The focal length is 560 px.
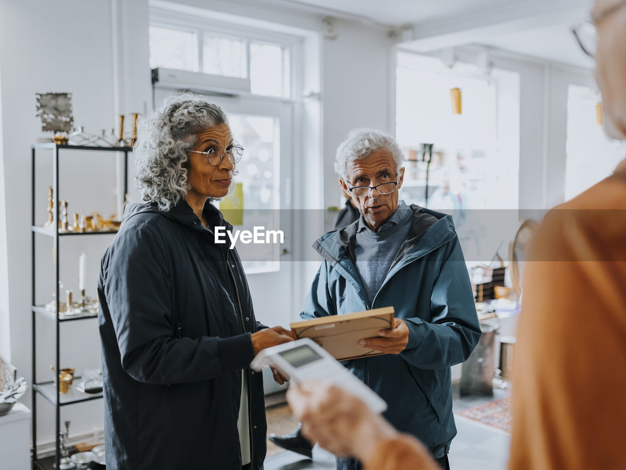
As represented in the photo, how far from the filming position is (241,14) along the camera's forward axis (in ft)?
12.2

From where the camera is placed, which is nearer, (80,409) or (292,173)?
(80,409)

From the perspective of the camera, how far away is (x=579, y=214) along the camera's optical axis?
47 cm

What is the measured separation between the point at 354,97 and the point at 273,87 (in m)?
0.65

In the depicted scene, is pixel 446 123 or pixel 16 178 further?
pixel 446 123

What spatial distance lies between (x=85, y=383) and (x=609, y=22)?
2.88 metres

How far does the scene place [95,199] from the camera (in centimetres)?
315

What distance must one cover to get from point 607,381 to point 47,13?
324 cm

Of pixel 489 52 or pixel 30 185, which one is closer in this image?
pixel 30 185

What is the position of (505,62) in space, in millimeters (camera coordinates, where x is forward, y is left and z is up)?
(5577, -1903, 1707)

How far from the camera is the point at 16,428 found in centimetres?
254

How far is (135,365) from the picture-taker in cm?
135

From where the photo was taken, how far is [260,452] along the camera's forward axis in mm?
1625

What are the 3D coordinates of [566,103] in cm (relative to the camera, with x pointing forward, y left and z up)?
(619, -278, 144)

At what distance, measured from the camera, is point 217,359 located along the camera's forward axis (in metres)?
1.35

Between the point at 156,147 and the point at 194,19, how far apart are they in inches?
97.6

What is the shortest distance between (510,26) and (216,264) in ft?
11.4

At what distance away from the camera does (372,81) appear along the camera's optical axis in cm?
450

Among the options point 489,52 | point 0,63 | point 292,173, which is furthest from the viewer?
point 489,52

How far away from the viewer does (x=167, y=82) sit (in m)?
3.45

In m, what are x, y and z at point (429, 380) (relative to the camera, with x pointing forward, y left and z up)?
(1.62, -0.34, -0.42)

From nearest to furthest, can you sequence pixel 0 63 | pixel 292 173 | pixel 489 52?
pixel 0 63, pixel 292 173, pixel 489 52

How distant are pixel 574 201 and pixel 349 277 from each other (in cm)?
125
